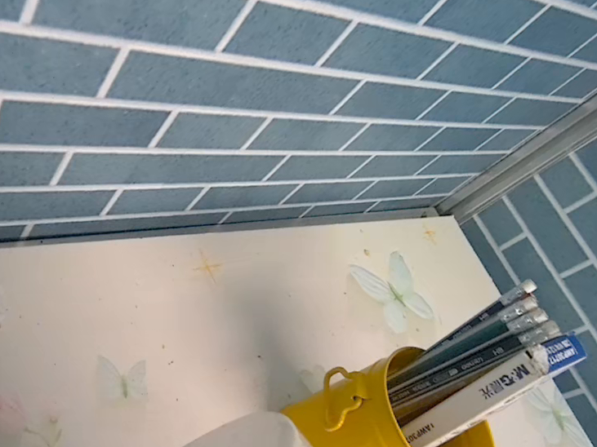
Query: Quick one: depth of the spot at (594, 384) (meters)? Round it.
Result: 0.83 m, roughly.
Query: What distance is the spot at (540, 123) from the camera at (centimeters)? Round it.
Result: I'd estimate 79 cm.
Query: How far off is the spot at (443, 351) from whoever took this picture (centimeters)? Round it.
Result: The spot at (443, 351) sits about 41 cm away.
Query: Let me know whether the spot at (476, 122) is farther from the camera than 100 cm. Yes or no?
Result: no
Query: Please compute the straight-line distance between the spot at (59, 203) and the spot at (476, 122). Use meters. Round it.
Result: 0.46 m or so.
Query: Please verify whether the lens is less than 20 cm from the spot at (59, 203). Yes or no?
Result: no
